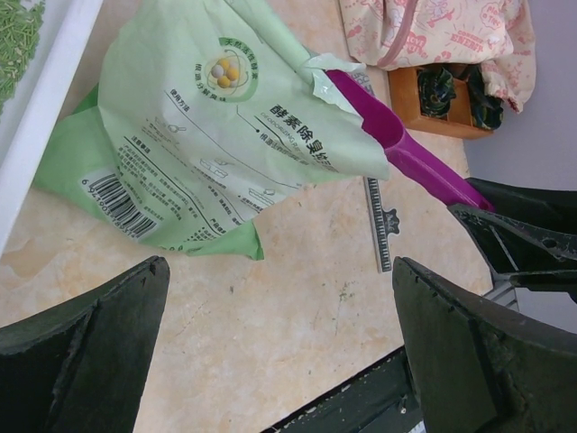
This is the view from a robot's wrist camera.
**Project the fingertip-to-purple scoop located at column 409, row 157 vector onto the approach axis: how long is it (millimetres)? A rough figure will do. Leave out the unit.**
164

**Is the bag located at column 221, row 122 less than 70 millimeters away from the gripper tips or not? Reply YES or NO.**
NO.

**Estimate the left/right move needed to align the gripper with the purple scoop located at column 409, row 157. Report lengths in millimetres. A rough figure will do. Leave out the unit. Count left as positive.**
-108

